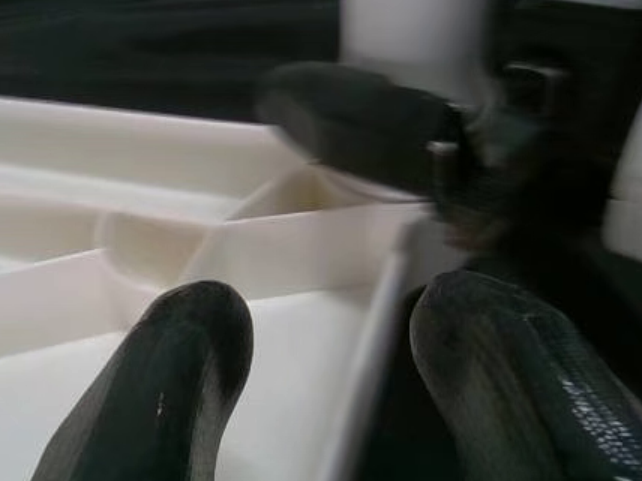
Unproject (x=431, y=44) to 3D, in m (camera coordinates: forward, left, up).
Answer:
(0.156, -0.027, 0.049)

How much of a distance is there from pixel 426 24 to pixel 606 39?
0.044m

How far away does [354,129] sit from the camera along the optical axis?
0.148m

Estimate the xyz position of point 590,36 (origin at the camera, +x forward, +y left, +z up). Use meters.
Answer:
(0.128, -0.054, 0.041)

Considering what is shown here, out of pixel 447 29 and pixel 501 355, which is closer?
pixel 501 355

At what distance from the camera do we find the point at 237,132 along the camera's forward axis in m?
0.181

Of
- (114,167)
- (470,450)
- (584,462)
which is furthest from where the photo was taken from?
(114,167)

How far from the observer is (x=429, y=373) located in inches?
3.78

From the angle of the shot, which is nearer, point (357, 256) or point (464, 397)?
point (464, 397)

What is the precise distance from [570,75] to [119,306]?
0.429ft

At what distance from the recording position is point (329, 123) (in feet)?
0.497

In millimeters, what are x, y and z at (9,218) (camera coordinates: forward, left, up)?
(204, 107, 8)

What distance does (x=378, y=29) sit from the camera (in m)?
0.160

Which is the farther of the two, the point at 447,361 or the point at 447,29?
the point at 447,29

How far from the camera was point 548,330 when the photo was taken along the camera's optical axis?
7.2cm

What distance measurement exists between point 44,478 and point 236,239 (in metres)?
0.111

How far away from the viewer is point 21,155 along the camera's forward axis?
205mm

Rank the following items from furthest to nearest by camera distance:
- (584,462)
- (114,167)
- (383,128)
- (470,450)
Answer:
(114,167)
(383,128)
(470,450)
(584,462)

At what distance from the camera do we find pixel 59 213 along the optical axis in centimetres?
19.8

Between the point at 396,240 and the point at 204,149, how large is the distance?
0.067 metres

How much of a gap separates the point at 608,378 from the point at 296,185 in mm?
125

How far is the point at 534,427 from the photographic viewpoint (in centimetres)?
6.4
